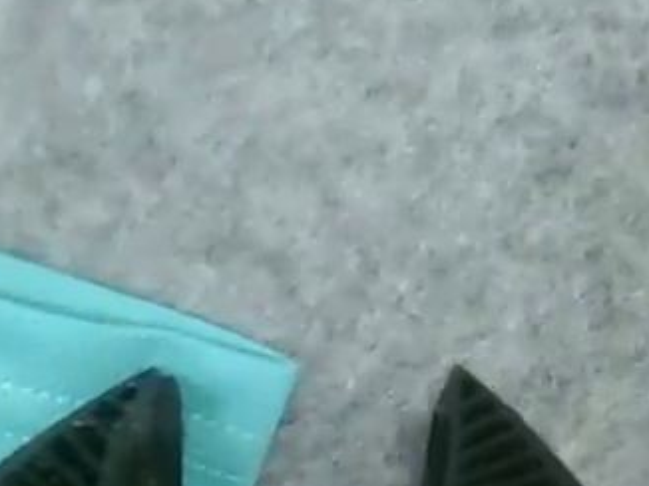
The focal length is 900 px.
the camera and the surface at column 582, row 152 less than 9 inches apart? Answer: Yep.
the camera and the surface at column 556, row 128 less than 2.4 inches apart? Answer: Nope.
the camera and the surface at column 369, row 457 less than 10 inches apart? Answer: Yep.
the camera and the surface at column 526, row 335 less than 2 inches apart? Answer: Nope.
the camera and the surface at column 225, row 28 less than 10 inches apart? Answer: Yep.
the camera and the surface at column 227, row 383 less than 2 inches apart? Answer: Nope.
